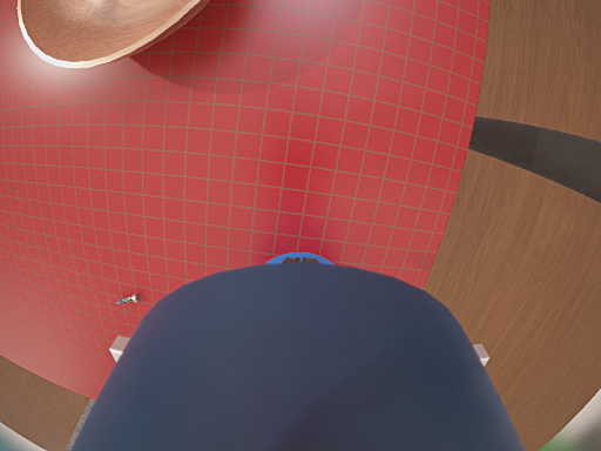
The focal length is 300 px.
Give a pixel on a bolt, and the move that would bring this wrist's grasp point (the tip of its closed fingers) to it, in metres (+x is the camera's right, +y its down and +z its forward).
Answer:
(129, 298), offset (-0.138, 0.044, 0.084)

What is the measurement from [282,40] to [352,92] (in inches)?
1.99

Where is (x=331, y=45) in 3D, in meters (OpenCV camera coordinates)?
(0.018, -0.103, 0.146)

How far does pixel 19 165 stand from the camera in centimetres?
16.2

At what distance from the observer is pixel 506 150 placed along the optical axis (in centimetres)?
46.8

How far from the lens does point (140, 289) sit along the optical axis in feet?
0.680

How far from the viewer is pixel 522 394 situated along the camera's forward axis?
1.597 metres

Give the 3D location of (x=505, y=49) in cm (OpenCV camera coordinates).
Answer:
(72.8, -62.4, 73.9)

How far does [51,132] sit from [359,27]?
8.79 inches

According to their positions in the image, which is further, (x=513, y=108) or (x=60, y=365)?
(x=513, y=108)

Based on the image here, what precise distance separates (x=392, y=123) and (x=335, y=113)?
3.6 cm

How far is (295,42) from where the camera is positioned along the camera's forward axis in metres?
0.145

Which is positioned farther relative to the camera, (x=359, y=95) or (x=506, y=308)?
(x=506, y=308)

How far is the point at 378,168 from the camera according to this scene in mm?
175

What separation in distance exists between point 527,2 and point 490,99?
18.97 inches

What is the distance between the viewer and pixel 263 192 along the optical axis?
180mm

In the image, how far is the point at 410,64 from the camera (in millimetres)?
150

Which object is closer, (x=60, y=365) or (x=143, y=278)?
(x=143, y=278)
